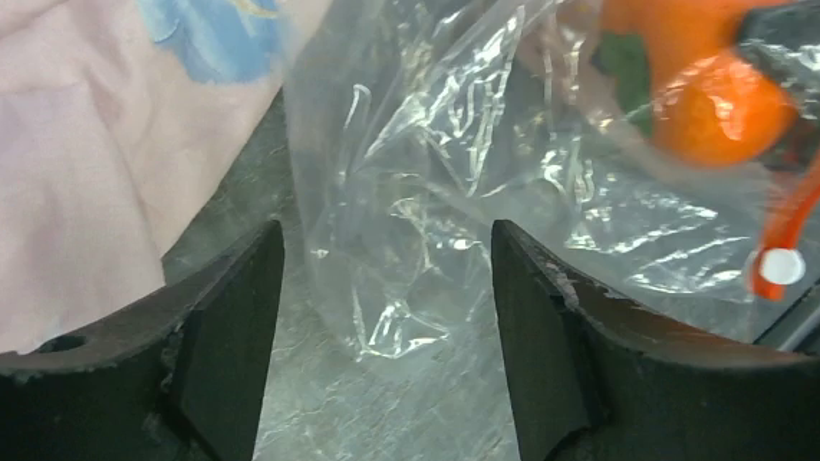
**Question:** How long is a straight line from the fingertips to the pink cloth near 56,75 in centimetres? Answer in JSON.
**Answer:** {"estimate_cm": 14.7}

